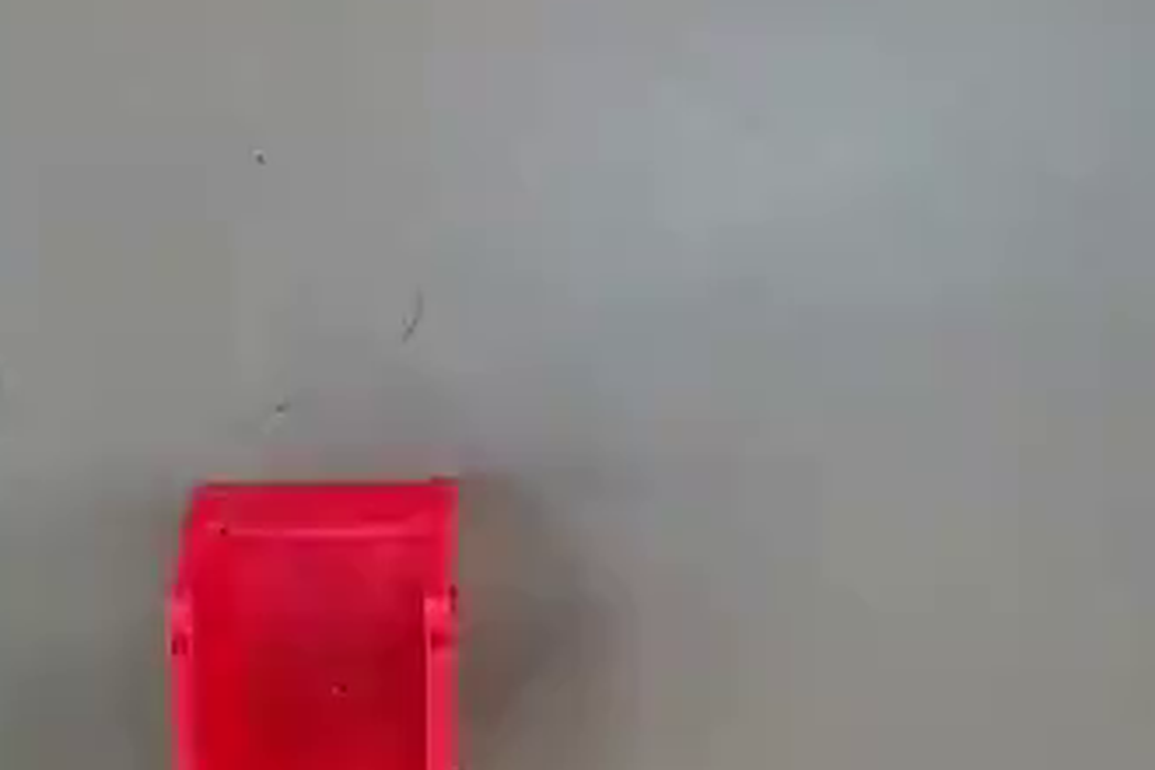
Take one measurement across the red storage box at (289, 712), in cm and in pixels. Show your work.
Actual size ≈ 11.0 cm
Edge pixels: (177, 714), (454, 710)
Size in the image = √((454 − 177)² + (714 − 710)²) = 277 px
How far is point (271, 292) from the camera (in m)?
0.602
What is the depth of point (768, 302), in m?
0.607
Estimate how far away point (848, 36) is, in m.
0.600
